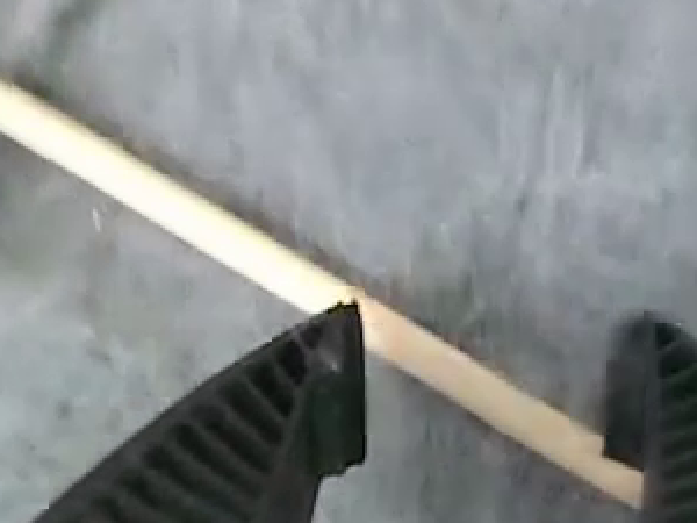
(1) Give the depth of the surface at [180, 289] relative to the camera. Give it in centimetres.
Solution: 14.0 centimetres
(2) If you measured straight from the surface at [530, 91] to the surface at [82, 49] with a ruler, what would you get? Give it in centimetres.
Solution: 6.1 centimetres
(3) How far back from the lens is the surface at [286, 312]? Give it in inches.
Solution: 5.5 inches
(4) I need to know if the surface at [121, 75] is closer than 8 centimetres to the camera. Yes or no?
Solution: No
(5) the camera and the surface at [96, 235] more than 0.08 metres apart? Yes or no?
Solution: Yes
